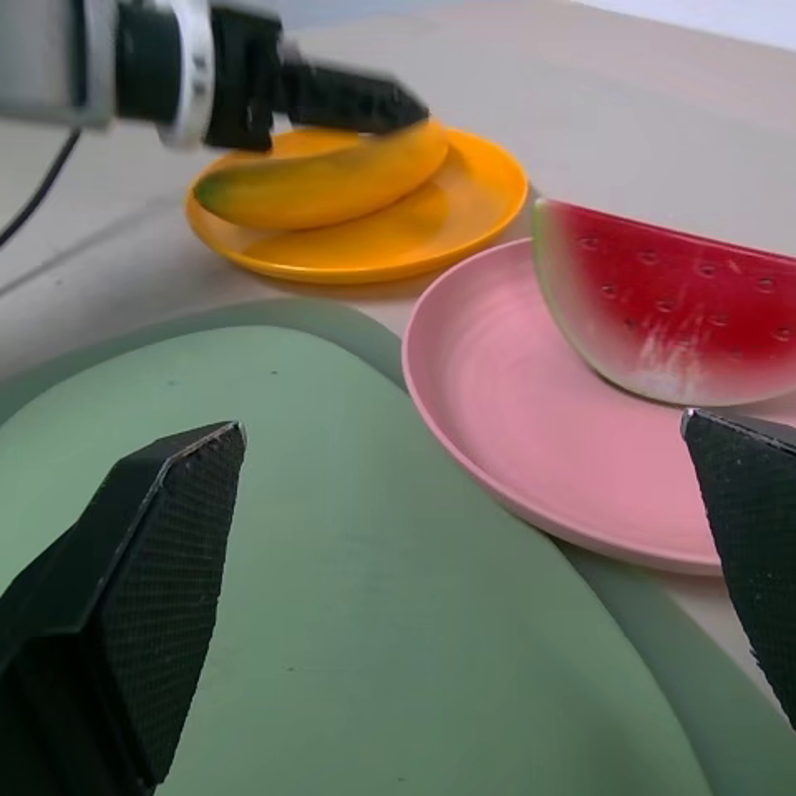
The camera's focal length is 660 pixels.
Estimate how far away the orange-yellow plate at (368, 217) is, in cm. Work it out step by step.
Real size: about 17.8 cm
Endpoints: (218, 253), (526, 180)
Apparent size = sqrt((526 - 218)^2 + (253 - 180)^2) = 317 px
Distance = focal length * real size / apparent size = 660 * 17.8 / 317 = 37.1 cm
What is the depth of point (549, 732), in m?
0.16
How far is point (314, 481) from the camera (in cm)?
22.8
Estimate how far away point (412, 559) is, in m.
0.20
